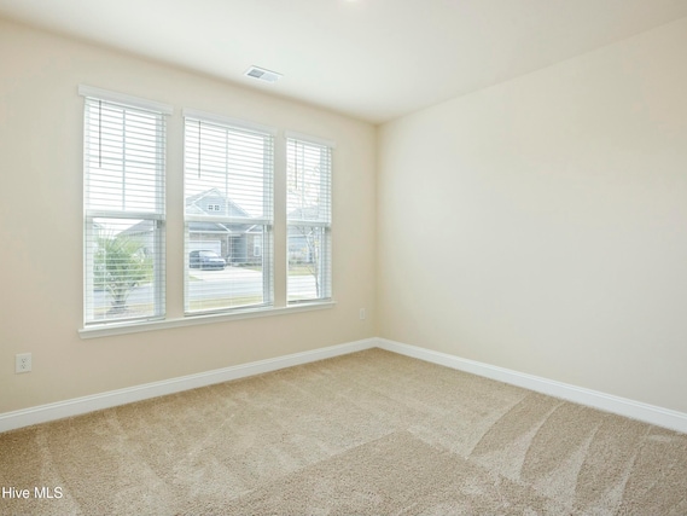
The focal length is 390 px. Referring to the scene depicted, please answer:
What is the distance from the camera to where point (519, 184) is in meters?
3.38

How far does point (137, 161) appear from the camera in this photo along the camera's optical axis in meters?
3.00

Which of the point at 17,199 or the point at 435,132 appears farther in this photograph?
the point at 435,132

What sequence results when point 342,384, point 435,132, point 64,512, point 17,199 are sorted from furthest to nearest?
point 435,132
point 342,384
point 17,199
point 64,512

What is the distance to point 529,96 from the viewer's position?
329cm

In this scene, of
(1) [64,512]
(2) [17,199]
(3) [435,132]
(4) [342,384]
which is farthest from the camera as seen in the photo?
(3) [435,132]

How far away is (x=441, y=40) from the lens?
2.77 m

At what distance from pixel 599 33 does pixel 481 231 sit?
5.53 ft

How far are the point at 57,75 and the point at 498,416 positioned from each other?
3.89 meters

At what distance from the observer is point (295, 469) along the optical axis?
208 cm

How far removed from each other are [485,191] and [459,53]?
4.02 ft

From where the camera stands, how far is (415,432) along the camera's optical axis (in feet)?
8.24

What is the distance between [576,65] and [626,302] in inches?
71.7

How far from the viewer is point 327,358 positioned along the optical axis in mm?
4159

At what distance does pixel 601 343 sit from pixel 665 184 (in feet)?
3.91

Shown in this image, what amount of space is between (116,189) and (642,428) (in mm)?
4044

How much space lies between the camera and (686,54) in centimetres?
252

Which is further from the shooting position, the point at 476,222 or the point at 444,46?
the point at 476,222

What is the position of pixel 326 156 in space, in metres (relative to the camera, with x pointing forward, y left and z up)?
(4.22, 0.18, 1.10)

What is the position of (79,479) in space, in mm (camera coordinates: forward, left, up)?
(1981, 1357, -1135)

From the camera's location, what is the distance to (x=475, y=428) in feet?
8.40

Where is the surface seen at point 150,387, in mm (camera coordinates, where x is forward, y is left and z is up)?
(3056, 1528, -1023)

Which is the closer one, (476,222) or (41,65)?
(41,65)
